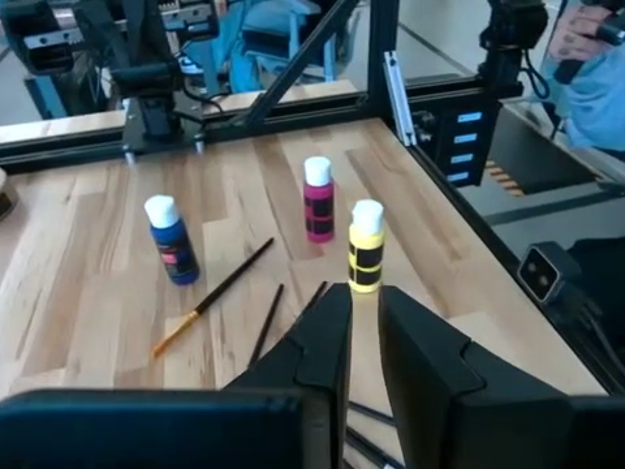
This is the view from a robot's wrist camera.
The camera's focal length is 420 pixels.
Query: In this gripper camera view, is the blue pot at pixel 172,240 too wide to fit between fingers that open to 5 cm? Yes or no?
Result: No.
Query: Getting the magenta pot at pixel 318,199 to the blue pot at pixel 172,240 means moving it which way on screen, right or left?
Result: Left.
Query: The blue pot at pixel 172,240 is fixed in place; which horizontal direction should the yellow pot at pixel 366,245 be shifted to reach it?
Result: Left.
